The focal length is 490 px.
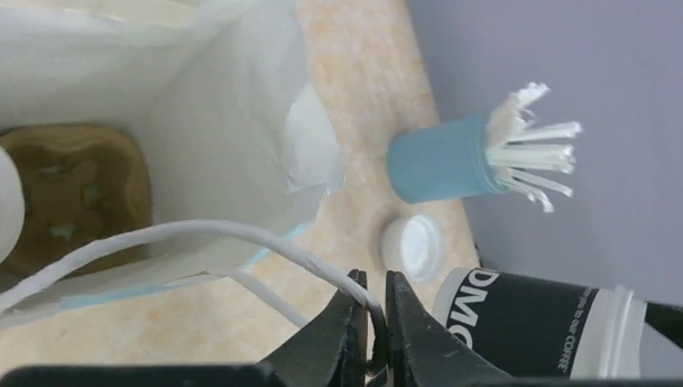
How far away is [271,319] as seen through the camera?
0.524m

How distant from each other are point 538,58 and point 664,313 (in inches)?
20.59

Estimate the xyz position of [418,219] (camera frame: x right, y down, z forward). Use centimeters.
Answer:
(10.6, 3.5, 65.0)

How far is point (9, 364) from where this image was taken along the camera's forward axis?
368 millimetres

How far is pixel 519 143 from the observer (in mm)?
628

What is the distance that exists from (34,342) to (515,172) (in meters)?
0.526

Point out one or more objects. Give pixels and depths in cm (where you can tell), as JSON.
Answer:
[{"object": "cup", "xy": [532, 324], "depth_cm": 26.6}, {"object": "brown tray", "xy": [77, 190]}]

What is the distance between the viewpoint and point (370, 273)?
635 millimetres

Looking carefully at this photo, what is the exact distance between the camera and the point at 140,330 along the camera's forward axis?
1.420 ft

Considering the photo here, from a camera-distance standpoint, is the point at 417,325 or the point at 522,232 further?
the point at 522,232

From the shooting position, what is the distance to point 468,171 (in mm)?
599

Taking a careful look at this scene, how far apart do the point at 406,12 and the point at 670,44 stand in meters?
0.365

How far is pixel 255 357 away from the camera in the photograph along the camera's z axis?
50.6cm

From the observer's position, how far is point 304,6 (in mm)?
609

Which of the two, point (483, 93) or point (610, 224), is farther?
point (483, 93)

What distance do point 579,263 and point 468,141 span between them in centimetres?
34.7

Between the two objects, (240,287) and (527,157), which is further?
(527,157)

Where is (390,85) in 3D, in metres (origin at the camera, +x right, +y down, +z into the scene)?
(0.073, -0.155, 0.706)
